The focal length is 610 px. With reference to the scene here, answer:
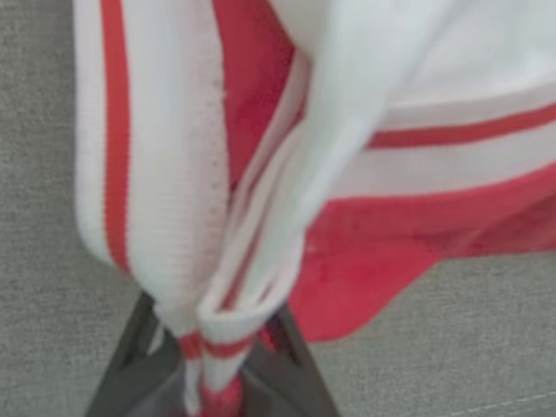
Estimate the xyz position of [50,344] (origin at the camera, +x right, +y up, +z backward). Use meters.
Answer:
(-0.058, -0.035, -0.147)

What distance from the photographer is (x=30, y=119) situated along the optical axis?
0.477 ft

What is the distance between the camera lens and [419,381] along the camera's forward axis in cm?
18.9

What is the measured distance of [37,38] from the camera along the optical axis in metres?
0.146

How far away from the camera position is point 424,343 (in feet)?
0.619

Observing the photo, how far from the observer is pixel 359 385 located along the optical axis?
0.596 feet

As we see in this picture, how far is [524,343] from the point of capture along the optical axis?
0.663 feet

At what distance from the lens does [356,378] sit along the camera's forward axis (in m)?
0.181

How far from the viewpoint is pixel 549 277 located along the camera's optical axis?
204 millimetres

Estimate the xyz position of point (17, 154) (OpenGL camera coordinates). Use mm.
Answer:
(-65, 14, -144)

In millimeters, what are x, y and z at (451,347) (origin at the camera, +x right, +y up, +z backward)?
(52, -43, -192)

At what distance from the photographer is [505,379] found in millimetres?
200
